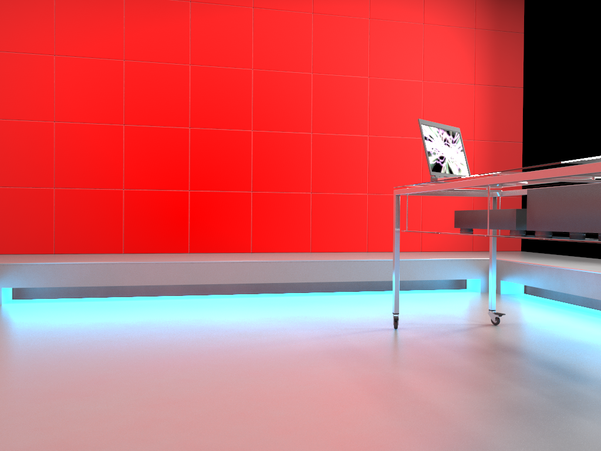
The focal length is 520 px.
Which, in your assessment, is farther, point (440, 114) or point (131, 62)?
point (440, 114)

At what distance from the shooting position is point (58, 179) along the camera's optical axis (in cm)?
394

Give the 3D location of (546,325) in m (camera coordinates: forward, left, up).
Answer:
(2.65, -1.25, -0.51)

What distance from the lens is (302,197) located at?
4348mm

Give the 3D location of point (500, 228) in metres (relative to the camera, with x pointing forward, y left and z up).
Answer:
(1.94, -0.75, -0.01)

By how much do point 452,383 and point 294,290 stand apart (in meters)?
2.11

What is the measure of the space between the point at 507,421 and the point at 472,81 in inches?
153

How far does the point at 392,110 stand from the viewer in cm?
451

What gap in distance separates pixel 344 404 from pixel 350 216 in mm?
3021

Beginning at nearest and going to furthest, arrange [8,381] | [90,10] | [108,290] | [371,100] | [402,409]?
[402,409] → [8,381] → [108,290] → [90,10] → [371,100]

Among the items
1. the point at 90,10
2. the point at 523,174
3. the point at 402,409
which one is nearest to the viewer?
the point at 402,409

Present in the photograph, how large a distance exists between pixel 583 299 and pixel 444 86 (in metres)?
2.24

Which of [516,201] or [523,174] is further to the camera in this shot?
[516,201]

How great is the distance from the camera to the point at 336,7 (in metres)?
4.39

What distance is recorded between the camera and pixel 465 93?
465 centimetres

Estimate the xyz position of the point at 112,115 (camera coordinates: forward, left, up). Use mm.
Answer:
(4019, 1448, 845)

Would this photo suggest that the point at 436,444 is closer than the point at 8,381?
Yes

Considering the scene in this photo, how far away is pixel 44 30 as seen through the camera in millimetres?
3906

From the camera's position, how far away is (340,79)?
14.4 ft

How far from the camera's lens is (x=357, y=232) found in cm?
445

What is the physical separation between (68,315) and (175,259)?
2.77 ft

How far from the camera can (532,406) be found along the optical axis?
58.6 inches

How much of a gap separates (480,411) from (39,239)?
352 centimetres
